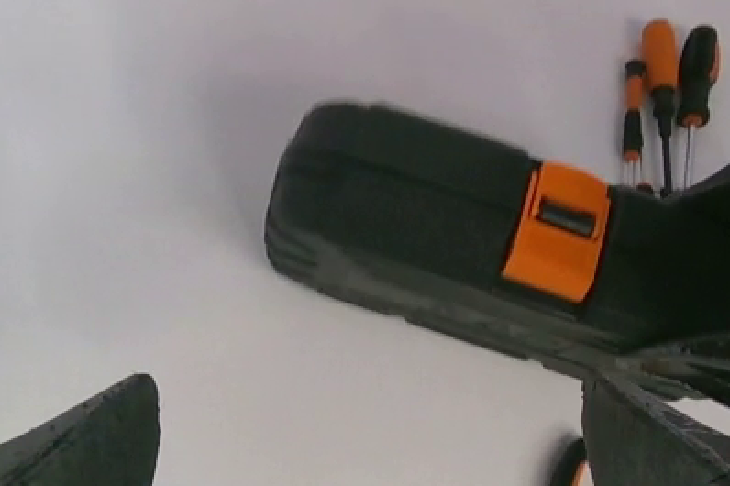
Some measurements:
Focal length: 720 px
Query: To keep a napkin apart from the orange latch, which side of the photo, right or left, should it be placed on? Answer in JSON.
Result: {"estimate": "left"}
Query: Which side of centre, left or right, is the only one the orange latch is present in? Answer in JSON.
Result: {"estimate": "right"}
